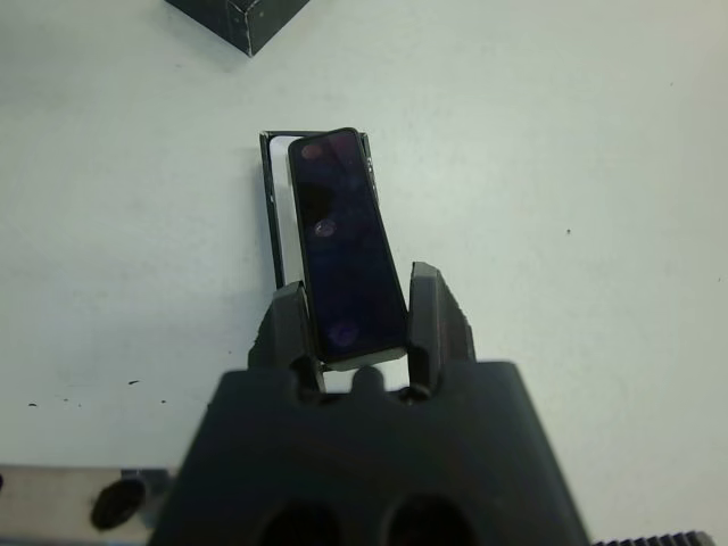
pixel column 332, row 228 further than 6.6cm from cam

Yes.

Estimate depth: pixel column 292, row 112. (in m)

0.177m.

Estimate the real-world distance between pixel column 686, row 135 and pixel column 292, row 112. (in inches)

11.5in.

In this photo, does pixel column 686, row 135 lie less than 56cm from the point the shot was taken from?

Yes.

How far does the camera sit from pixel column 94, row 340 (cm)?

13.7cm.

